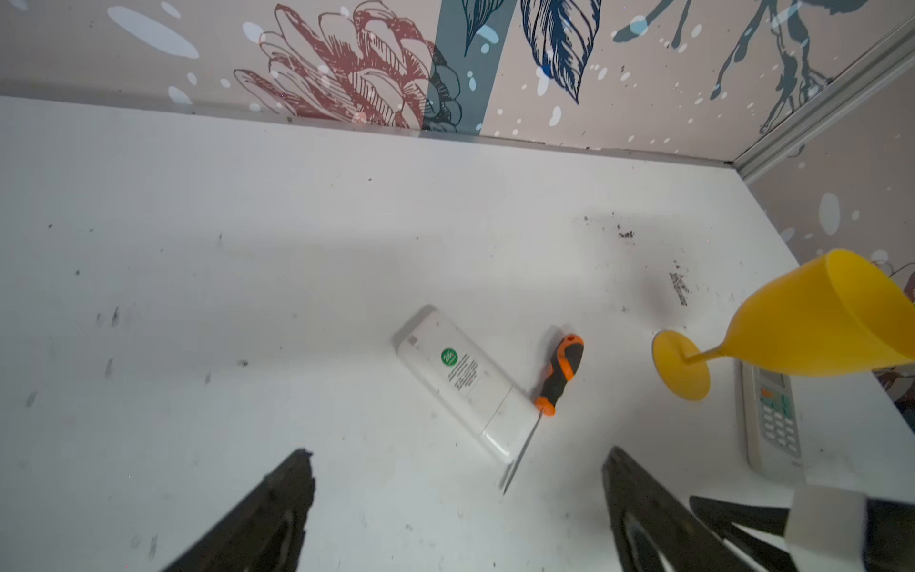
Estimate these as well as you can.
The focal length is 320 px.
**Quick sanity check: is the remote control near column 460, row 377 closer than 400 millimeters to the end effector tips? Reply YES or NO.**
YES

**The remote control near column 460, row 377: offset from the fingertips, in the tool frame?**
right 7 millimeters, down 107 millimeters, forward 151 millimeters

